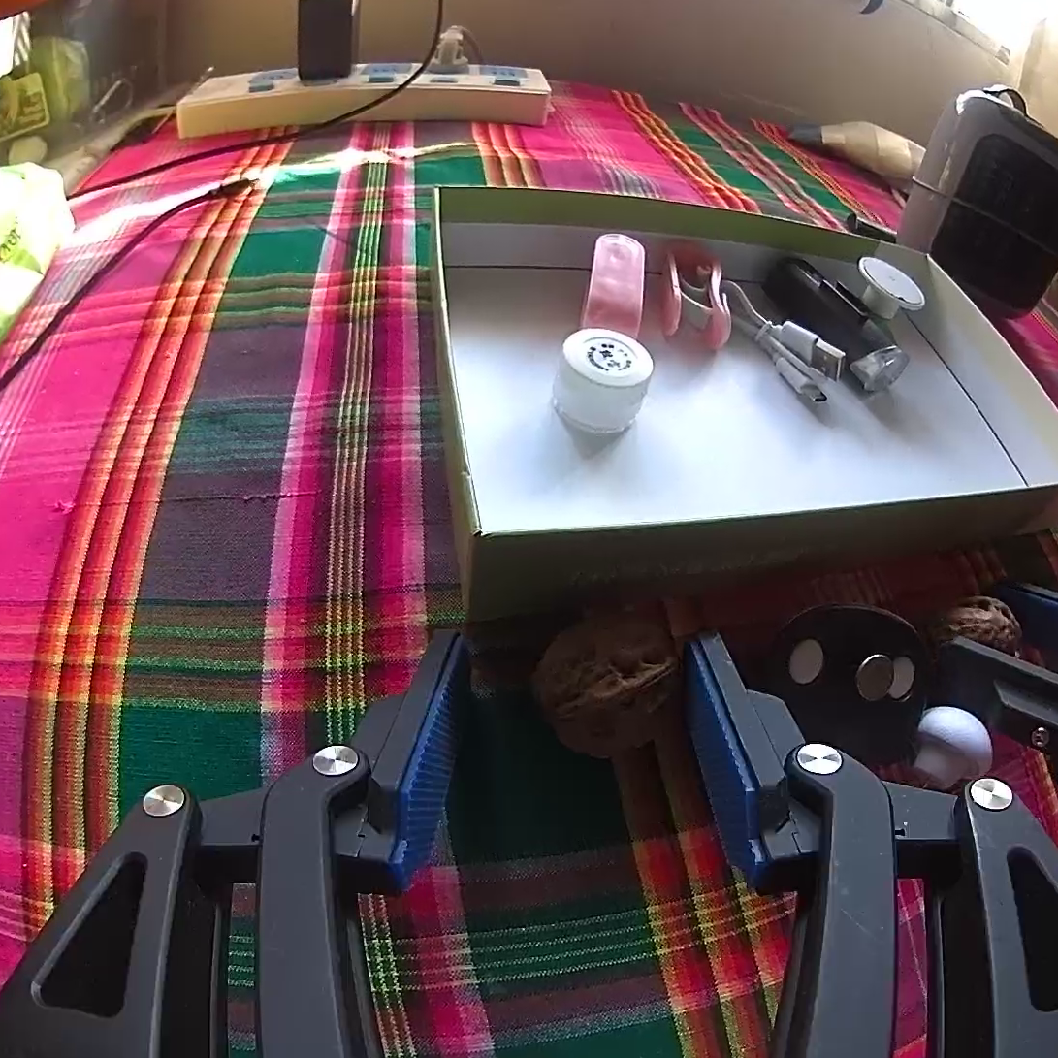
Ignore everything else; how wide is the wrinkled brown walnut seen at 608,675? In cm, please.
2.9 centimeters

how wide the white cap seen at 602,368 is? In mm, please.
25 millimeters

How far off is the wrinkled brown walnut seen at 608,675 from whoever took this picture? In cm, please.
10.8 centimeters

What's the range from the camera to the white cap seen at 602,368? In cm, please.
16.3 centimeters

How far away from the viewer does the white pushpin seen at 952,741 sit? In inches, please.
4.5 inches

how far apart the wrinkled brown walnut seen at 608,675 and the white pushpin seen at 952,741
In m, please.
0.088 meters

